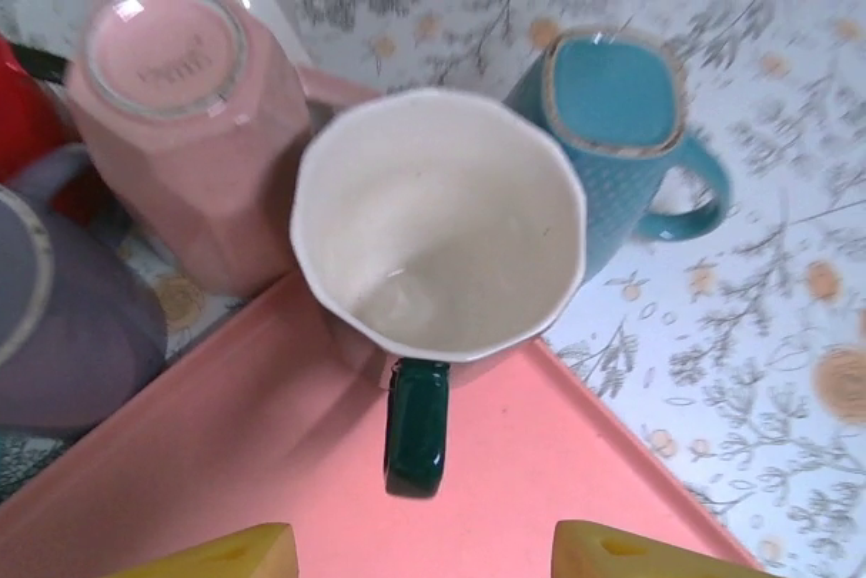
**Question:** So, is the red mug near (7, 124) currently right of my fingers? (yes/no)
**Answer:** No.

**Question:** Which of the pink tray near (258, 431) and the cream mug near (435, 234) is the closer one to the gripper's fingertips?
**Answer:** cream mug

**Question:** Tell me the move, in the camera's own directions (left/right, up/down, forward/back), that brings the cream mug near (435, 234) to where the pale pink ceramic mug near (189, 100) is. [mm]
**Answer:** 75 to the left, 29 up and 54 back

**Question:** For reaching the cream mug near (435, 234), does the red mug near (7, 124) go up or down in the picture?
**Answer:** down

